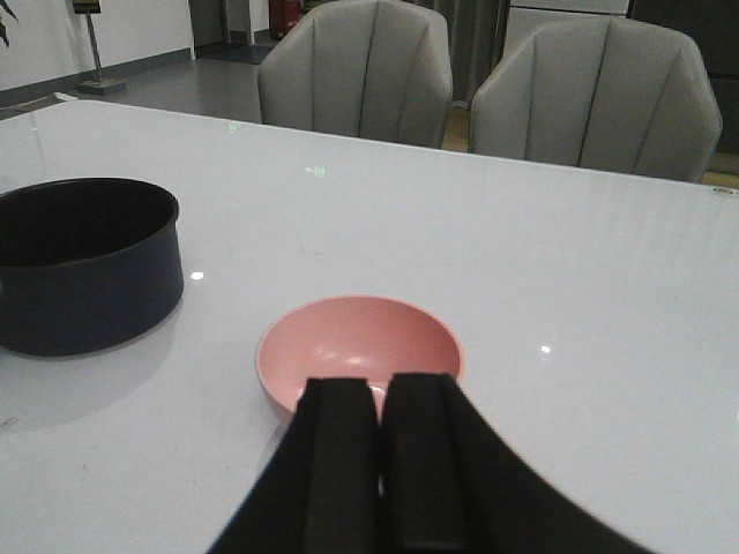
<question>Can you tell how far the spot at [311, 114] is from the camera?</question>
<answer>Roughly 142 cm</answer>
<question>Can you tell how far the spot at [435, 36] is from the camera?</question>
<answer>Roughly 128 cm</answer>
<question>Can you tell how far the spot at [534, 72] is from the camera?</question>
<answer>Roughly 121 cm</answer>
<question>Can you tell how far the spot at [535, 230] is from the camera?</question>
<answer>Roughly 67 cm</answer>
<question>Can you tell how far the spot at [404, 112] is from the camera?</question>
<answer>Roughly 133 cm</answer>
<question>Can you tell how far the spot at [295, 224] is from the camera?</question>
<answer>Roughly 65 cm</answer>
